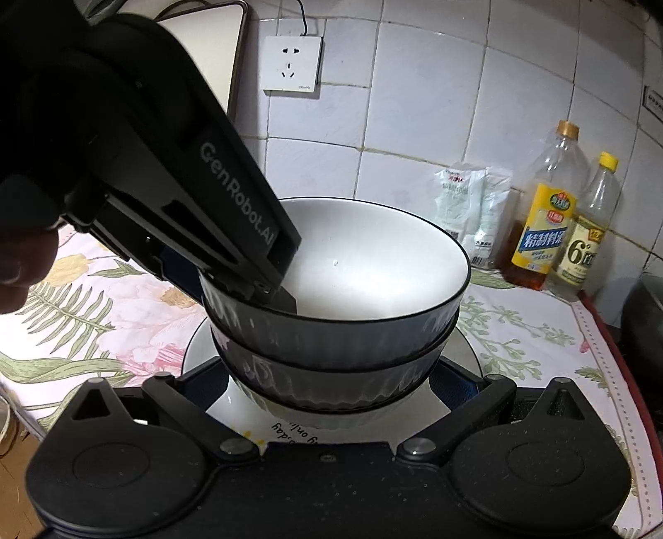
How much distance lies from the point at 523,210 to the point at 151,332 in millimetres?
530

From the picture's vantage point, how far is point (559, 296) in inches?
15.92

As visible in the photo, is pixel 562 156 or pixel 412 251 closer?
pixel 412 251

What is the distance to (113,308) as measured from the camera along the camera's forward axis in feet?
0.976

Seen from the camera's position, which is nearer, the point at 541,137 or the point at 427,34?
the point at 427,34

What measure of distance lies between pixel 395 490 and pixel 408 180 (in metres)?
0.450

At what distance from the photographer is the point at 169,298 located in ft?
1.051

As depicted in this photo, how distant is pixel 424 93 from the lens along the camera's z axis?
1.144 feet

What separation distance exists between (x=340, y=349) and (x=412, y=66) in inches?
16.38

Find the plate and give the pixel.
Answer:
(373, 435)

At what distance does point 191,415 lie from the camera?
65mm

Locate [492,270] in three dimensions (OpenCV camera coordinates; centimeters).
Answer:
(26.2, -2.8, 43.8)

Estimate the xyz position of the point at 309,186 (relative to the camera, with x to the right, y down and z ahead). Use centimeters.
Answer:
(-2.8, -16.3, 48.0)

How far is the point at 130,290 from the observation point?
32.4 cm

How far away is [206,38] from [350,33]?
0.709ft

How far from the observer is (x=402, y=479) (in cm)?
4.8

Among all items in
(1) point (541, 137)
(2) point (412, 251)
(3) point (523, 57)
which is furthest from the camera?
(1) point (541, 137)

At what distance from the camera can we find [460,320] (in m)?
0.341
